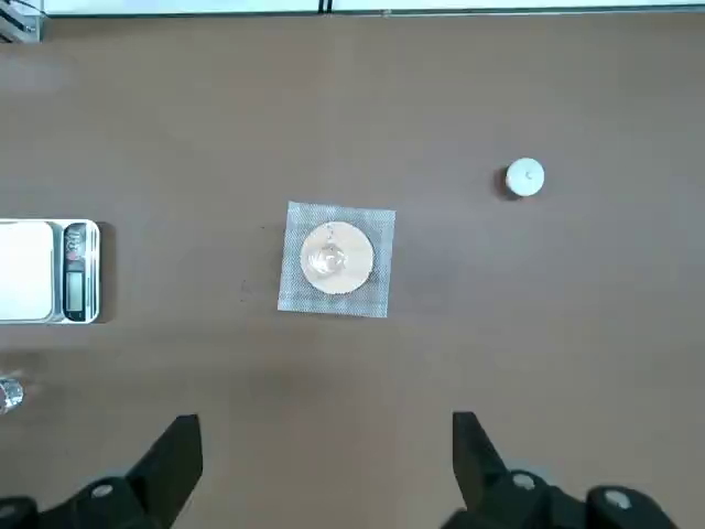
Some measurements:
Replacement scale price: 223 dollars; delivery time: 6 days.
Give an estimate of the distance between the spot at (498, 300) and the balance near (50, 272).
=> 0.634 meters
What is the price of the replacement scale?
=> The replacement scale costs 223 dollars.
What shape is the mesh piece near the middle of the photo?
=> Roughly square
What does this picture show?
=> A view from above of a brownish-grey surface with a clear glass-like item on a round pale disc over a square of mesh, a small white round object, part of a digital scale, and two black gripper fingers at the bottom.
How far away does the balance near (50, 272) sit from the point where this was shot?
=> 0.589 meters
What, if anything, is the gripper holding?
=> Nothing
